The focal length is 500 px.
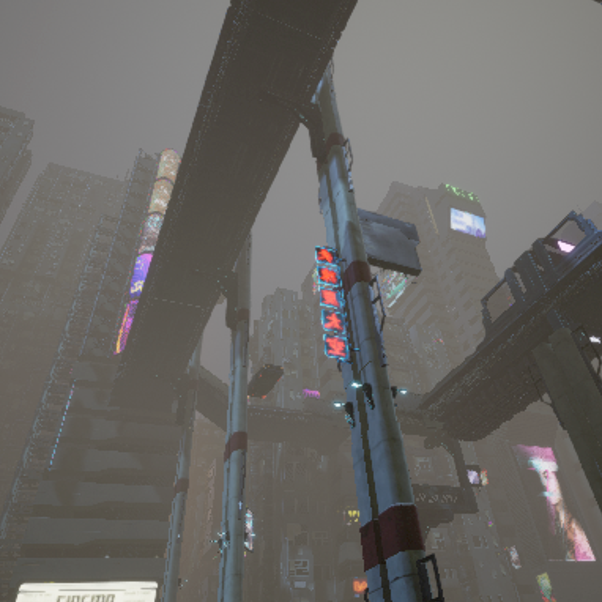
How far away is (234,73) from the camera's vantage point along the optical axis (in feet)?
87.0

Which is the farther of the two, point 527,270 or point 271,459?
point 271,459

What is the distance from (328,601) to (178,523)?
20050 mm

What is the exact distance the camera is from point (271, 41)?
2520cm

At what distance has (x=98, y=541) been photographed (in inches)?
1894

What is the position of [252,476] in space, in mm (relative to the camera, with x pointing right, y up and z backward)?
(-5604, -21203, -65575)

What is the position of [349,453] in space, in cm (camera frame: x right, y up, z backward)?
(569, -1685, -5909)

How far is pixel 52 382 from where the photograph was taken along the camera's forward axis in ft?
209

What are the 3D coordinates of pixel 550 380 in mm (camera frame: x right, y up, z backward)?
(11369, -3521, -22586)

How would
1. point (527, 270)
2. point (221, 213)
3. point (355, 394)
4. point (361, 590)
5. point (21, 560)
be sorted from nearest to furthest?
point (355, 394) → point (527, 270) → point (221, 213) → point (21, 560) → point (361, 590)

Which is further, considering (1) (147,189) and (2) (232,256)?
(1) (147,189)

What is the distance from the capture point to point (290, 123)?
29.1m

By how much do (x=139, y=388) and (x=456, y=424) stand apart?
32.0 metres

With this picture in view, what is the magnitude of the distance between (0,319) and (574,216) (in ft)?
282

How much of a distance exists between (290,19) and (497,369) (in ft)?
73.2

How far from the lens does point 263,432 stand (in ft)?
179

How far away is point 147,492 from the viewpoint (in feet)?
167

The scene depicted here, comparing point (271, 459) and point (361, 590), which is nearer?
point (361, 590)

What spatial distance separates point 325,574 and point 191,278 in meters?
33.9

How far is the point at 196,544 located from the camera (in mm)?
85276

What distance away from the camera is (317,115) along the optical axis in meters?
27.2

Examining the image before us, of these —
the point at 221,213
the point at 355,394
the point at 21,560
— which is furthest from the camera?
the point at 21,560

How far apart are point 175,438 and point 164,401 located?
13.9 feet
